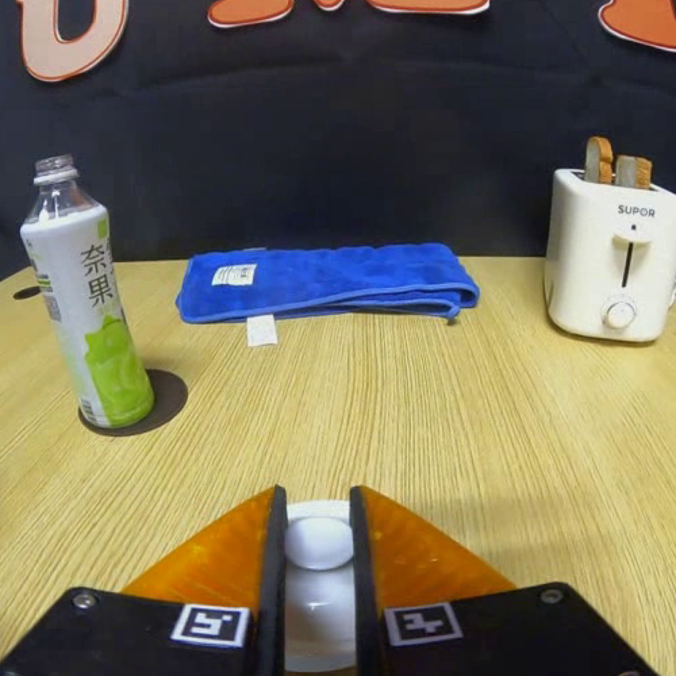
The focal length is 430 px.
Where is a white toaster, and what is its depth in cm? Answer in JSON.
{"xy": [617, 253], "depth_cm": 32.6}
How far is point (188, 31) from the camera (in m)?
0.488
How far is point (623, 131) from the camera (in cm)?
46.3
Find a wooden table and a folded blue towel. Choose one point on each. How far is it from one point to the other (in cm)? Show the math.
Wooden table: at (592, 456), depth ≈ 22.6 cm
Folded blue towel: at (329, 283), depth ≈ 50.6 cm
Gap across the image ≈ 21.8 cm
Depth gap = 50.6 - 22.6 = 28.0 cm
Total distance = √(gap across the image² + depth gap²) = √(21.8² + 28.0²) = 35.5 cm
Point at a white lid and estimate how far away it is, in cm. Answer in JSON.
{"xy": [319, 617], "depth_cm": 8.8}
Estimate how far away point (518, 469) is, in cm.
22.9
